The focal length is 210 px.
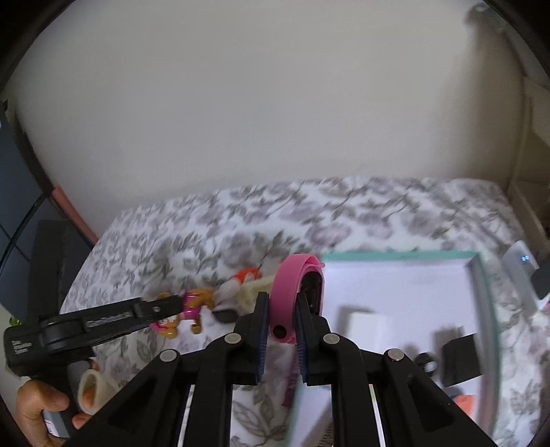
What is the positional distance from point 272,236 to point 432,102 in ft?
1.318

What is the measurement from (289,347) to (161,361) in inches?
7.67

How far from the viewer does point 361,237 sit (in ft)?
0.987

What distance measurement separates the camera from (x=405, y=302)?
0.216 m

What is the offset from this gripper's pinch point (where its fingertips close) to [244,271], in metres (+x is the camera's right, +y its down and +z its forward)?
(-0.047, 0.003, 0.154)

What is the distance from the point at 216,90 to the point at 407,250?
0.461m

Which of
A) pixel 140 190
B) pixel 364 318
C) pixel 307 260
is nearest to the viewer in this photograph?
pixel 307 260

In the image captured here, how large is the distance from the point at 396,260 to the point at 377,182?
0.635 ft

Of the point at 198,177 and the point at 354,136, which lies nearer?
the point at 354,136

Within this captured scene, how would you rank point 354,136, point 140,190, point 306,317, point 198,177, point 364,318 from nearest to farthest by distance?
1. point 306,317
2. point 364,318
3. point 354,136
4. point 198,177
5. point 140,190

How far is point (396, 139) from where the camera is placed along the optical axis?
0.329 metres

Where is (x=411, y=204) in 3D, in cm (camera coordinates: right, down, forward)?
(23.1, -6.6, 31.1)

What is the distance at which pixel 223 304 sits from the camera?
0.255 meters

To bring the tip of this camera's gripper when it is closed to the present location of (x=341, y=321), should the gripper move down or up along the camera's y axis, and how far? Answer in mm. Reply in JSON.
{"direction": "down", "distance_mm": 56}

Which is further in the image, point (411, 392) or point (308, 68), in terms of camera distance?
point (308, 68)

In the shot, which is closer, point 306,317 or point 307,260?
point 306,317

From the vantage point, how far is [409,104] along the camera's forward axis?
0.271 m

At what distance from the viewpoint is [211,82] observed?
33.1cm

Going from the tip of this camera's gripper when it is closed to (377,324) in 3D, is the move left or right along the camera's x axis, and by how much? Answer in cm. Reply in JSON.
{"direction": "right", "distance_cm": 10.0}

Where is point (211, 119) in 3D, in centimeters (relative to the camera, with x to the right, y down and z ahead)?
(-14.9, -27.4, 39.8)

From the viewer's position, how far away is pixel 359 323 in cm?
19.6

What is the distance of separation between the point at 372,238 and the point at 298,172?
22.2cm

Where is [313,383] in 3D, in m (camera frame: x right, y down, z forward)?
(0.013, 0.054, 0.067)

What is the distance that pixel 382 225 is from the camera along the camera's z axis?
30.3 cm

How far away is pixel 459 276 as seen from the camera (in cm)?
20.4

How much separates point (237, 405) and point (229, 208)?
0.375 metres

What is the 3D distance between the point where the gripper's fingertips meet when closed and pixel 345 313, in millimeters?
140
